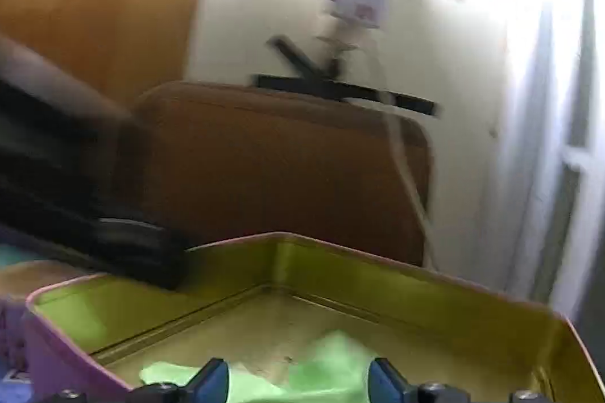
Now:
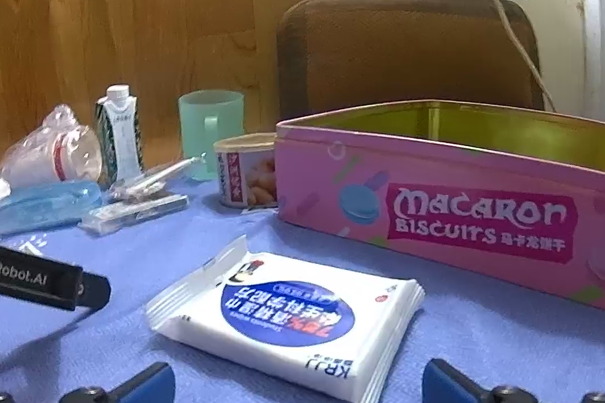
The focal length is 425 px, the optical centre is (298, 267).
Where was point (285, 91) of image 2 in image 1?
[117, 193]
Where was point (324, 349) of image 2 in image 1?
out of view
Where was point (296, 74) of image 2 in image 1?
[134, 175]
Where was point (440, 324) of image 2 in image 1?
out of view
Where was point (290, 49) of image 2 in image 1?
[133, 143]
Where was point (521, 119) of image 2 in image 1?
[388, 272]
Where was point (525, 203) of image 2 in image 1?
out of view
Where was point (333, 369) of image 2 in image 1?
out of view
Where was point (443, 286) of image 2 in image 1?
out of view
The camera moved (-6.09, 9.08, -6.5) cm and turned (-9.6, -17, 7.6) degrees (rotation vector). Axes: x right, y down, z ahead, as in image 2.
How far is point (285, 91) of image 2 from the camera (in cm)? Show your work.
Same point in image 1: (117, 193)
Lens distortion: too large to triangulate
Estimated depth ≈ 51.6 cm
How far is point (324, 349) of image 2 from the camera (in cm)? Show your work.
Same point in image 1: out of view, so can't triangulate
Estimated depth ≈ 14.8 cm
